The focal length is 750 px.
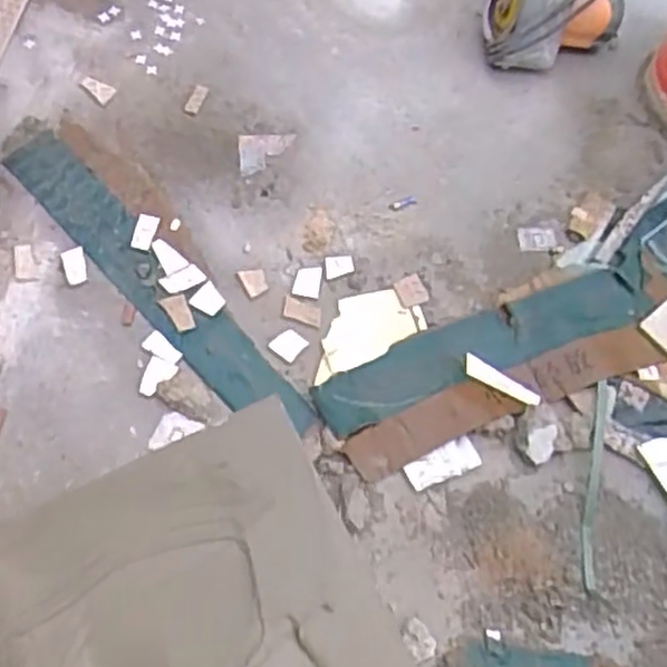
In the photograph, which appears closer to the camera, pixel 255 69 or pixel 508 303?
pixel 508 303

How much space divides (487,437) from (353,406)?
184mm

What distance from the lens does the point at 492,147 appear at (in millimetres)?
1252

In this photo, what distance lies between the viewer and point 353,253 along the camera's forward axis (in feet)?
3.607

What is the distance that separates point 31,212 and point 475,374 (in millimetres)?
667

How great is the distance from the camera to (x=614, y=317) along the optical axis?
1.090 m

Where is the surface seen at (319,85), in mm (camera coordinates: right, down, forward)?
(-24, -413, 1244)

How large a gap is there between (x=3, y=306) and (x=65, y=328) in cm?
9.1

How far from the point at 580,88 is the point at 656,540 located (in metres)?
0.744

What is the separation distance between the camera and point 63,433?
0.948 meters

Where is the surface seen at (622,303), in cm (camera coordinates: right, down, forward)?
(41.0, -4.3, 110.3)

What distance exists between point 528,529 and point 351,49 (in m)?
0.832

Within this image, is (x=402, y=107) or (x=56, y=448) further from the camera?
(x=402, y=107)

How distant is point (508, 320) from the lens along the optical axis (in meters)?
1.072

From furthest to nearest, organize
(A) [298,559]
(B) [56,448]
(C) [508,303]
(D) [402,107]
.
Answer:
(D) [402,107], (C) [508,303], (B) [56,448], (A) [298,559]

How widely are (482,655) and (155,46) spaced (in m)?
1.040

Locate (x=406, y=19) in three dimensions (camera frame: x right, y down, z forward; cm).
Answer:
(12.8, -55.5, 132.8)

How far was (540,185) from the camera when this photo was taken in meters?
1.212

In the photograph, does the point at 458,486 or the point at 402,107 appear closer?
the point at 458,486

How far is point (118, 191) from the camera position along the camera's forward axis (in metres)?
1.096

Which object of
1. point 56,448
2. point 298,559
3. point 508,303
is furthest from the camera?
point 508,303

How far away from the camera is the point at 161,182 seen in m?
1.113

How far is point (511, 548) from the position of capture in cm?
97.2
